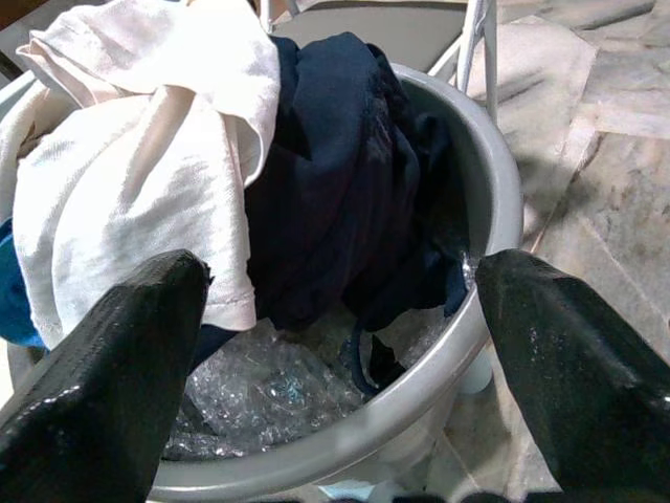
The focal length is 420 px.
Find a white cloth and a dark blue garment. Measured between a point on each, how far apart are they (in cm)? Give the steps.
White cloth: at (142, 175), depth ≈ 14.0 cm
Dark blue garment: at (17, 329), depth ≈ 19.0 cm
Offset across the image ≈ 10.2 cm
Depth offset = 19.0 - 14.0 = 5.0 cm
Distance = sqrt(offset across the image^2 + depth offset^2) = sqrt(10.2^2 + 5.0^2) = 11.4 cm
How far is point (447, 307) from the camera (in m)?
0.219
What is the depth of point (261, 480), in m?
0.167
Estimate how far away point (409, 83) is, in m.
0.309
